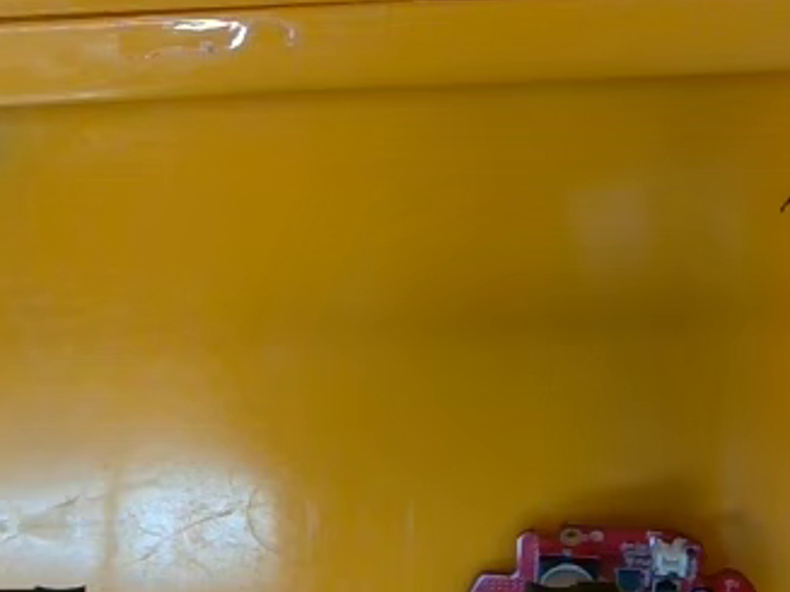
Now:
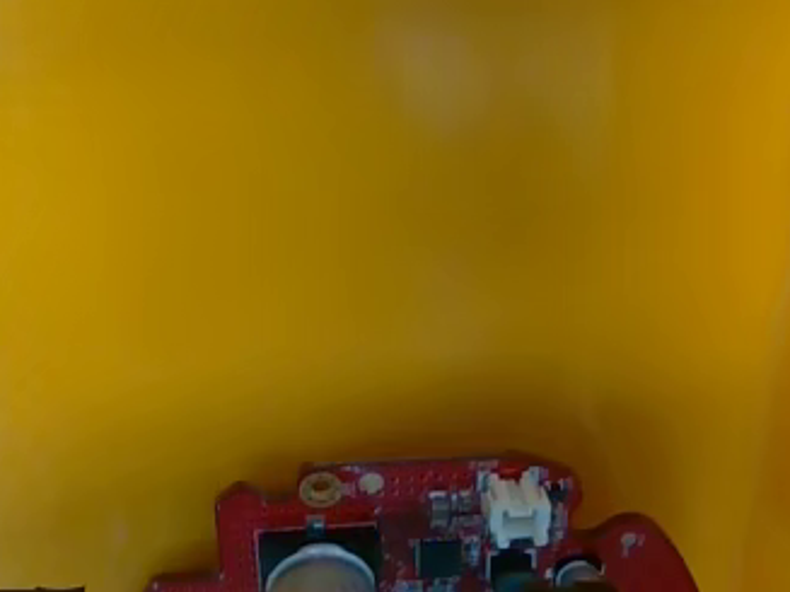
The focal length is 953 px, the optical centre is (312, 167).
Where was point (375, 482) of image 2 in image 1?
[598, 535]
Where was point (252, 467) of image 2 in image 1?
[535, 521]
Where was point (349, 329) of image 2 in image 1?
[589, 458]
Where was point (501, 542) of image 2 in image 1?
[661, 574]
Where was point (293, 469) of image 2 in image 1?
[556, 525]
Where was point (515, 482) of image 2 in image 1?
[670, 544]
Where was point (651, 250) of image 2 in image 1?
[746, 432]
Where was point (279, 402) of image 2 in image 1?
[552, 490]
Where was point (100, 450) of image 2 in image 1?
[465, 504]
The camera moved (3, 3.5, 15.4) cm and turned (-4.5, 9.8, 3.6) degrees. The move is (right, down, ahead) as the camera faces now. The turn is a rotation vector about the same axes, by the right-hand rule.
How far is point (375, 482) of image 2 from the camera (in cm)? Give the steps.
Match in image 1: (598, 535)
Lens distortion: small
With the camera's turn undone = (598, 535) rotated by (4.5, -9.8, -3.6) degrees = (441, 427)
Disparity in x = 441 - 375 = 66 px
Pixels from centre = 441 - 312 = 129 px
Depth = (focal length × move right - pixels from centre × move ahead) / disparity = (953 × 3 - 129 × 15.4) / 66 = (2859 - 1986.6) / 66 = 872.4 / 66 = 13.2 cm
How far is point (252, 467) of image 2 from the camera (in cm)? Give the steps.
Match in image 1: (535, 521)
Lens distortion: small
With the camera's turn undone = (535, 521) rotated by (4.5, -9.8, -3.6) degrees = (383, 421)
Disparity in x = 383 - 252 = 131 px
Pixels from centre = 383 - 312 = 71 px
Depth = (focal length × move right - pixels from centre × move ahead) / disparity = (953 × 3 - 71 × 15.4) / 131 = (2859 - 1093.4) / 131 = 1765.6 / 131 = 13.5 cm
